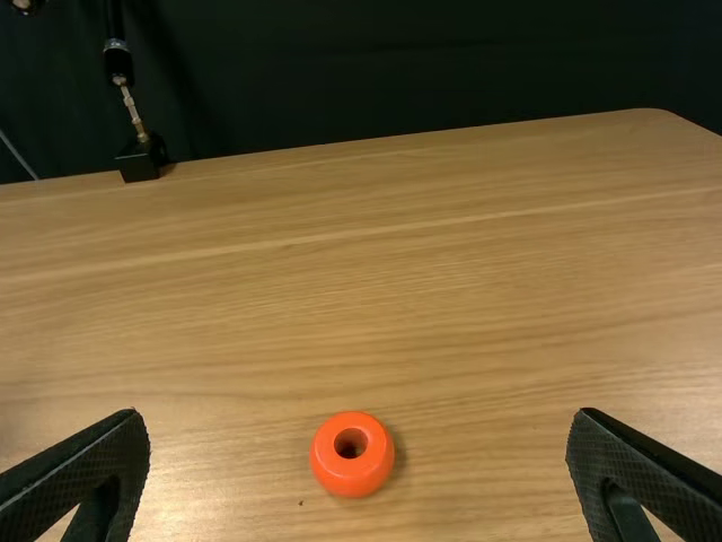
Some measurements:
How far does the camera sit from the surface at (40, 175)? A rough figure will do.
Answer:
Depth: 685 millimeters.
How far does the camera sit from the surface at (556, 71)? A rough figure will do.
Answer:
Depth: 628 millimeters.
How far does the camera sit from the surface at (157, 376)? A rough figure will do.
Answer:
Depth: 298 millimeters.
